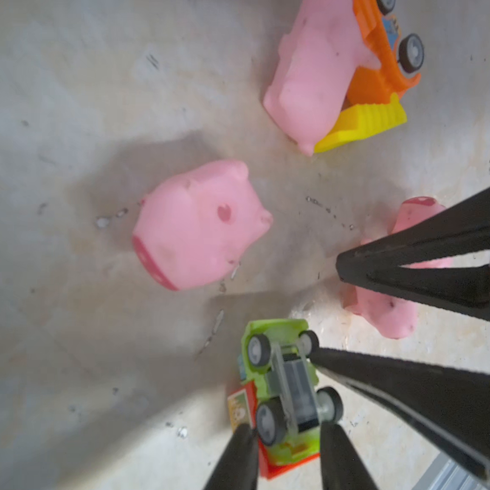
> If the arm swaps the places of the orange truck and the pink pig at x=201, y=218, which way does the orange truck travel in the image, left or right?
Left.
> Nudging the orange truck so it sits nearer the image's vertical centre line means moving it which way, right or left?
Left.
